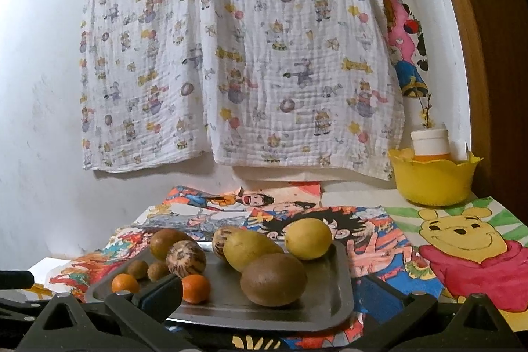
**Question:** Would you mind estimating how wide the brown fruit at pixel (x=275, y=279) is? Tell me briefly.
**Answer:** Around 65mm across.

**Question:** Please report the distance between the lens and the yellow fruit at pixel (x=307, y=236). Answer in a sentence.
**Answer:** That's 338mm.

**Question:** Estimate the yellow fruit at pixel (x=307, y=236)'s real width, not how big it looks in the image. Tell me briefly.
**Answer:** 61mm wide.

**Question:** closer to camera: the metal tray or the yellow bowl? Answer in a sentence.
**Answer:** The metal tray is nearer.

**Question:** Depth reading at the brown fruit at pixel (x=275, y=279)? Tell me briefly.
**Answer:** Estimated at 244mm.

